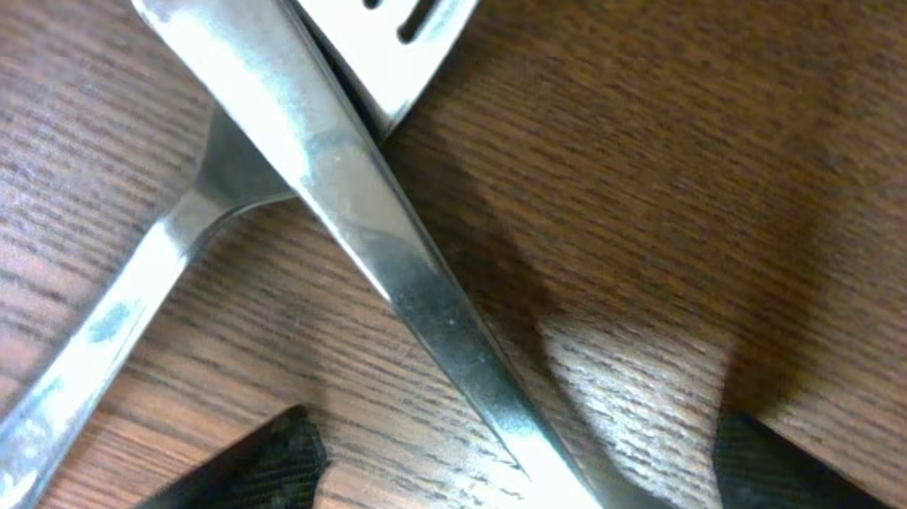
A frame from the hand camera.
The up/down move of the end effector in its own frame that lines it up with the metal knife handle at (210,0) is 7.2 cm up.
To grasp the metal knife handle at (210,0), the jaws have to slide left.
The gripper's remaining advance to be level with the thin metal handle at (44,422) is 0.6 cm.
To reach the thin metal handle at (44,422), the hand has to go left.
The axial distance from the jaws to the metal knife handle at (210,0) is 1.0 cm.
